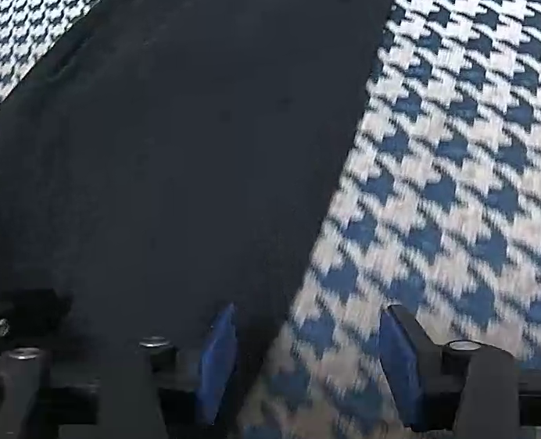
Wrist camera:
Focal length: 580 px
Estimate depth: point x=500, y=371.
0.087m
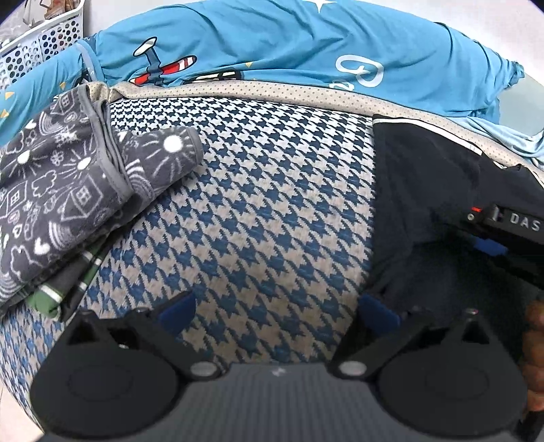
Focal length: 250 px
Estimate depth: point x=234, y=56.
0.336m
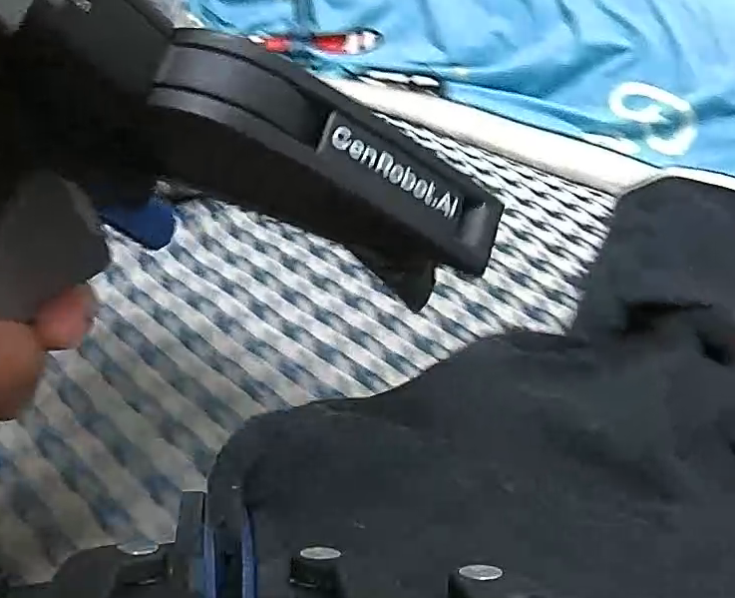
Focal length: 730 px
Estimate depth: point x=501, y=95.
0.618m
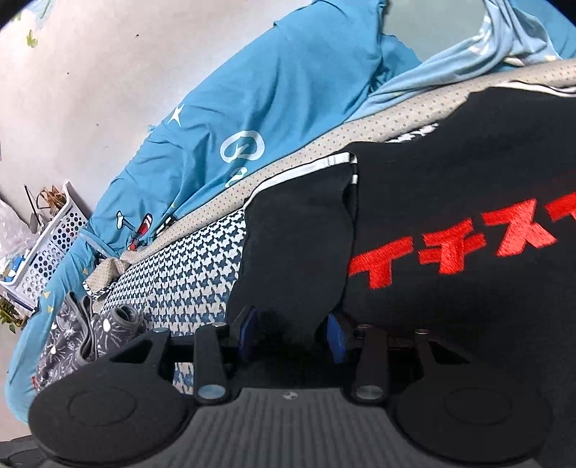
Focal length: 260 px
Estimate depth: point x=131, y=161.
0.453m
